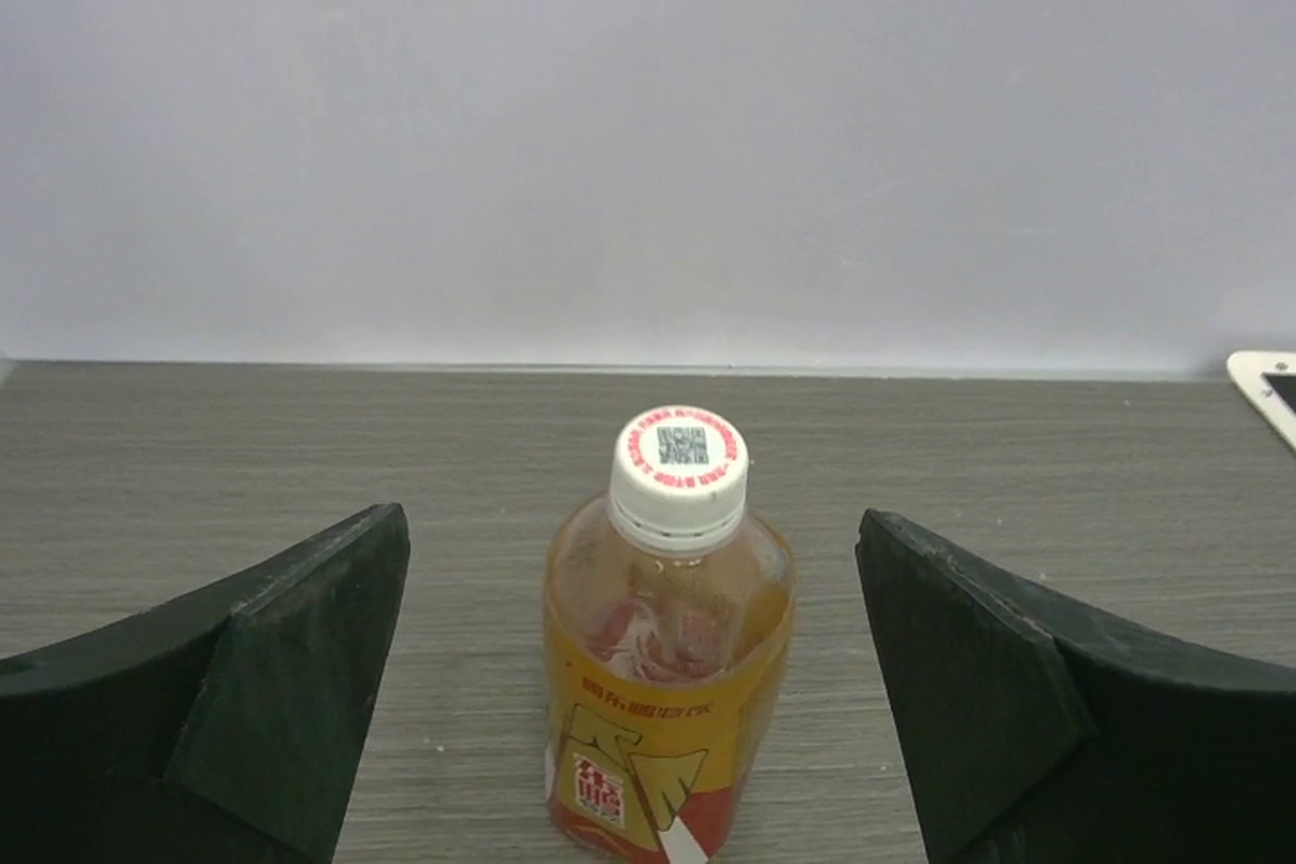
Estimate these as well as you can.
teleop here, will the white cap fit between the pads at 15 millimetres open? Answer: no
Tell me the distance between the camera and the orange bottle. Answer: 174 millimetres
